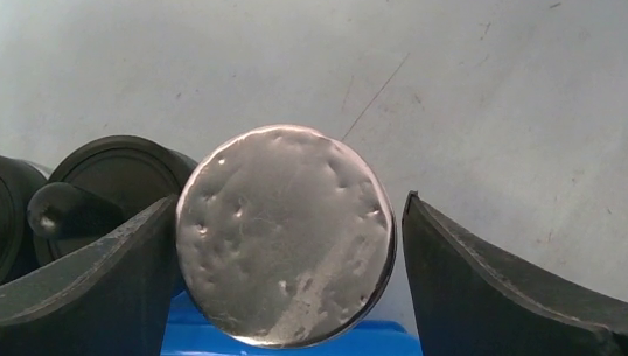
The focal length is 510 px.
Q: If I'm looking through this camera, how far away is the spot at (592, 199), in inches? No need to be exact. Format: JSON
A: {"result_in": 10}
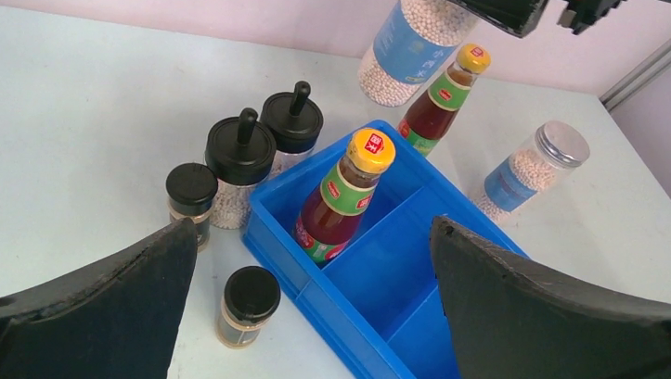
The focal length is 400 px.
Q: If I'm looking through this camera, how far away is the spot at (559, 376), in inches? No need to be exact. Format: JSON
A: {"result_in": 3}
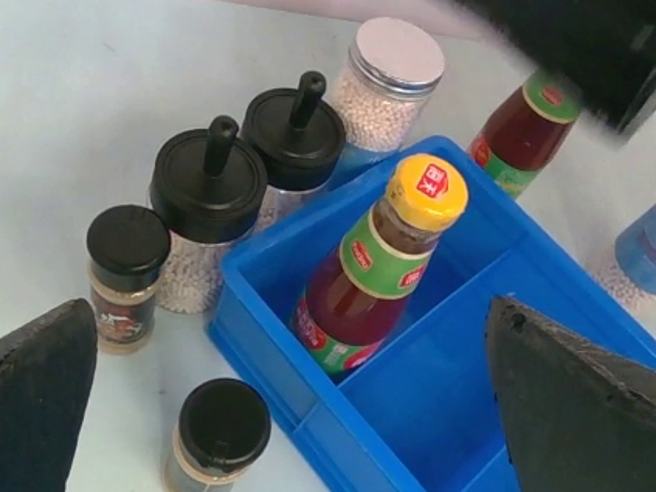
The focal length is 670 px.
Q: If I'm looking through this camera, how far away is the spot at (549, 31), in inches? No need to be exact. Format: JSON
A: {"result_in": 7}
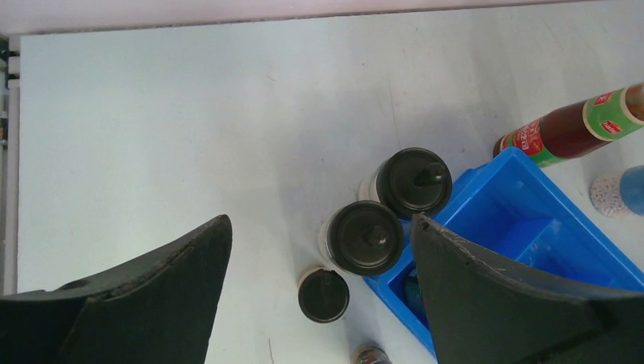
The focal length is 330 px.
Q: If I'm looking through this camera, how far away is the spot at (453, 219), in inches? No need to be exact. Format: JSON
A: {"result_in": 15}
